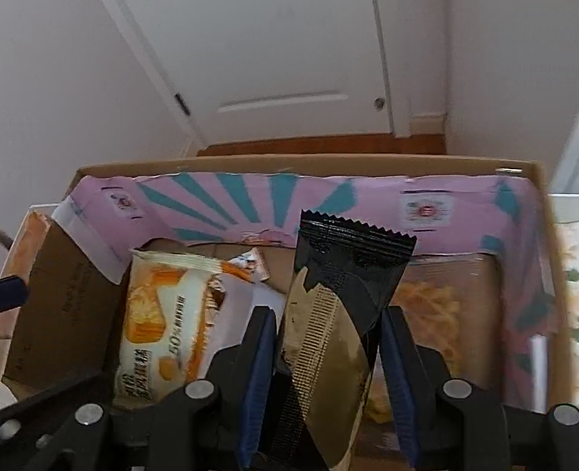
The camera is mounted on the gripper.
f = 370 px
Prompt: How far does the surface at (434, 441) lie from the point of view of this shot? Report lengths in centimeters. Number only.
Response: 6.4

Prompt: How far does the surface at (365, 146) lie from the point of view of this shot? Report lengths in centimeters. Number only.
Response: 128.0

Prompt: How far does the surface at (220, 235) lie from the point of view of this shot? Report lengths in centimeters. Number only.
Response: 28.0

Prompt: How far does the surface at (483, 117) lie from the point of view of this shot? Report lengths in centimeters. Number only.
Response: 53.1

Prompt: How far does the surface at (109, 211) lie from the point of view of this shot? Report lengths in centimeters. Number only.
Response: 27.8

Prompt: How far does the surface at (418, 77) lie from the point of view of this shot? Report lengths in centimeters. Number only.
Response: 103.5

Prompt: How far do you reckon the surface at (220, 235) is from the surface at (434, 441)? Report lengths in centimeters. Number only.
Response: 23.4

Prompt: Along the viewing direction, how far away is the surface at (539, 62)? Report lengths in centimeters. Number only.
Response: 23.6

